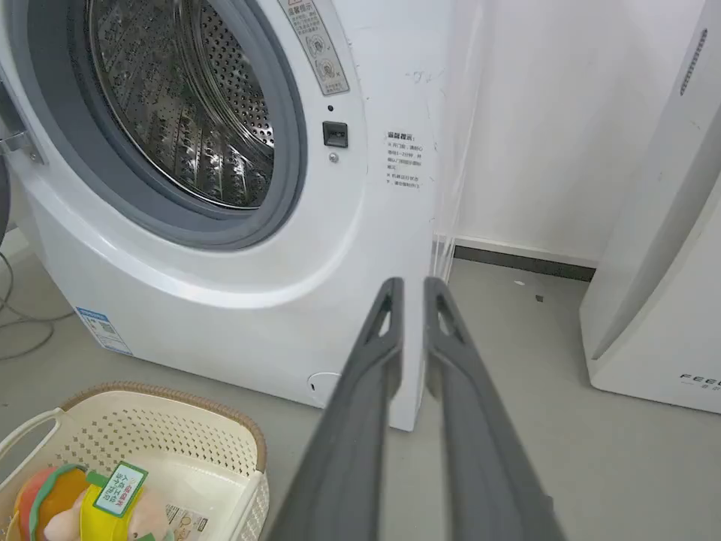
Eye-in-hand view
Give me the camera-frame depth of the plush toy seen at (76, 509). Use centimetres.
Depth: 44.7 cm.

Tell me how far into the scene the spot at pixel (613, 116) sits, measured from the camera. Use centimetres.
Maybe 64.0 cm.

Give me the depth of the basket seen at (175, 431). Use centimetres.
Depth: 55.5 cm.

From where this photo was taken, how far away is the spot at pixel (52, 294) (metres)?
Its depth is about 0.938 m.

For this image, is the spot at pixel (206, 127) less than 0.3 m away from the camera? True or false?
false

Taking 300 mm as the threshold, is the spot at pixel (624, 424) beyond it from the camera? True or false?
true

